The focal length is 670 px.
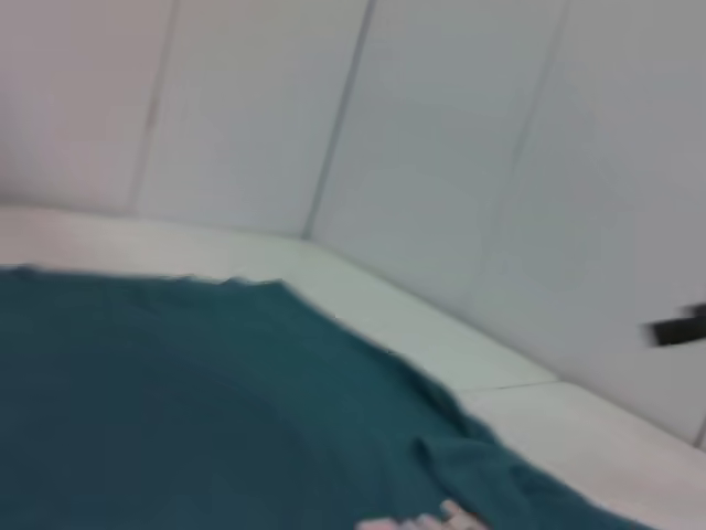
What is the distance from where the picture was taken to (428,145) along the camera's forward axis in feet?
3.872

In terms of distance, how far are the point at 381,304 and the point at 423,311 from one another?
83mm

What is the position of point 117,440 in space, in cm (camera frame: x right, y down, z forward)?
(-15.4, 11.5, 45.7)

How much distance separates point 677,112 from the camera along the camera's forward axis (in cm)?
90.6

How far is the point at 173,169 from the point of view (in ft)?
3.599

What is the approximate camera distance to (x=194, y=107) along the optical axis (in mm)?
1083

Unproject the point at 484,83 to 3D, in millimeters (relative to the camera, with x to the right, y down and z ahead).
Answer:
(229, -306, 1112)

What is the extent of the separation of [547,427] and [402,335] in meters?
0.240

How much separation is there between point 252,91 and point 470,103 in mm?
369

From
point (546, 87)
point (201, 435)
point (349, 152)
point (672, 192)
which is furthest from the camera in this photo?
point (349, 152)

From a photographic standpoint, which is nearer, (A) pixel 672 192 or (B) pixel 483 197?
(A) pixel 672 192

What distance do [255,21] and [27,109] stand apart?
1.284 feet

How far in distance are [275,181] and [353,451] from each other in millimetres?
782

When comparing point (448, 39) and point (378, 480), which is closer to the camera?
point (378, 480)

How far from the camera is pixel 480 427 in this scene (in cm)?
66.5

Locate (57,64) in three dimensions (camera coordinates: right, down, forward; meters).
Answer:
(-0.389, -0.277, 0.917)

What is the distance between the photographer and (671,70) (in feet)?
3.005

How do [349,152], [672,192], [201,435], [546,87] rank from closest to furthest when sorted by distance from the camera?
[201,435], [672,192], [546,87], [349,152]

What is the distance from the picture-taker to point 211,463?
18.35 inches

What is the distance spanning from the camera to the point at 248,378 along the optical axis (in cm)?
62.0

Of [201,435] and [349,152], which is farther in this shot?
[349,152]

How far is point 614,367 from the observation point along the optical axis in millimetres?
942

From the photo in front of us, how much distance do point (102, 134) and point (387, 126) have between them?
505 mm
